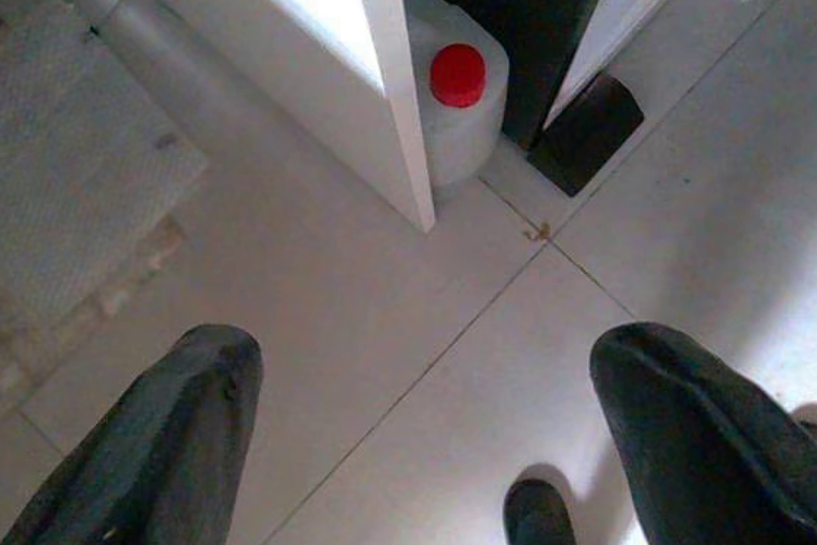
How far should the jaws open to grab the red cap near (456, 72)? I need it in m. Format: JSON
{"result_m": 0.041}
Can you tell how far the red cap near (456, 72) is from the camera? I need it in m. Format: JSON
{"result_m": 0.448}
